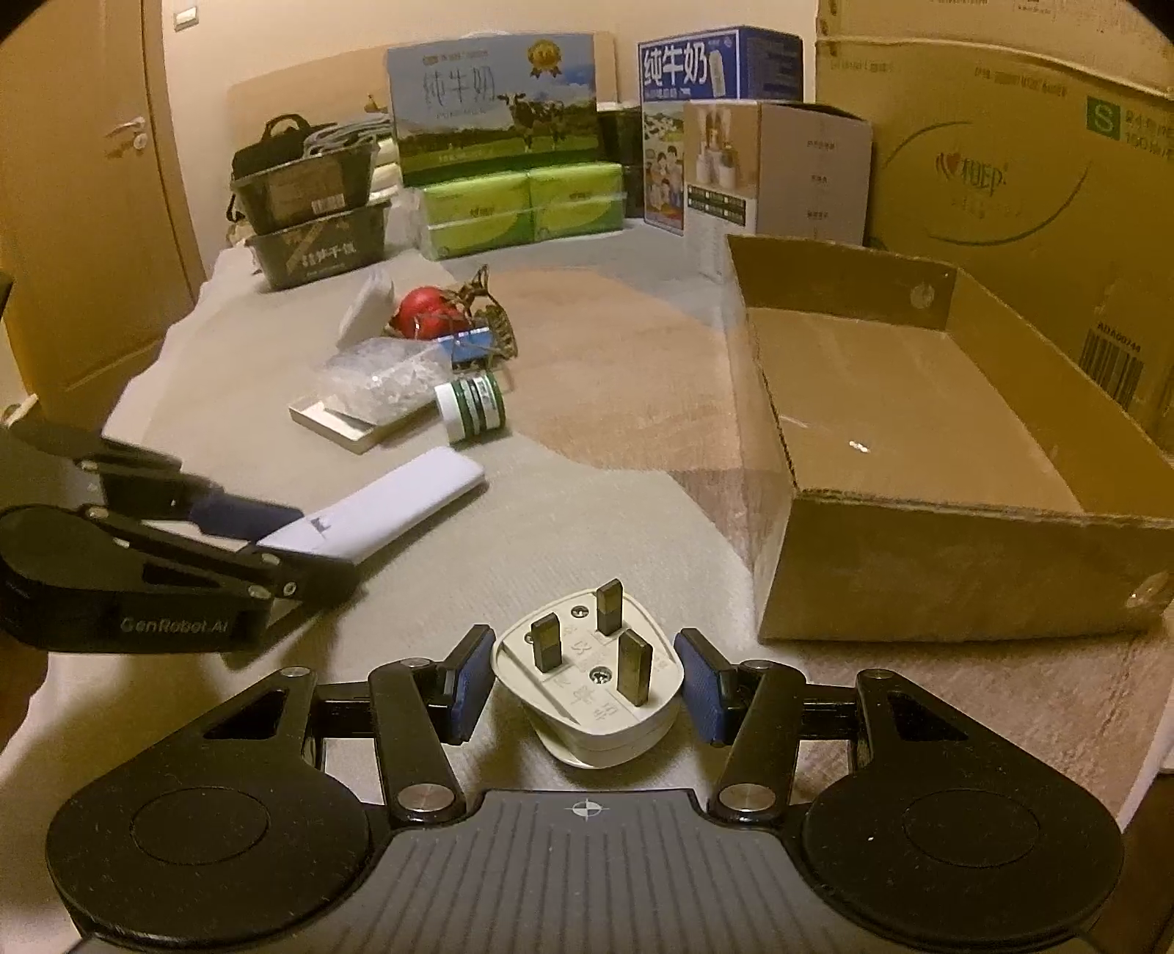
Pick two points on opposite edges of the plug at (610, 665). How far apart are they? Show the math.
True size ≈ 3.9 cm
Opposite edges: (531, 721), (662, 630)
Size in the image = √((662 − 531)² + (721 − 630)²) = 160 px
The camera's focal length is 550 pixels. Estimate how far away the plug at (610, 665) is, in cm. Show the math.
Distance = focal length × true size / size in the image = 550 × 3.9 / 160 = 13.4 cm
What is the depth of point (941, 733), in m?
0.07
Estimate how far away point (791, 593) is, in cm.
16.5
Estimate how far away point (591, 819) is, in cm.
5.5
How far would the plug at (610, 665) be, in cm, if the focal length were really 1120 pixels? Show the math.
Distance = focal length × true size / size in the image = 1120 × 3.9 / 160 = 27.3 cm
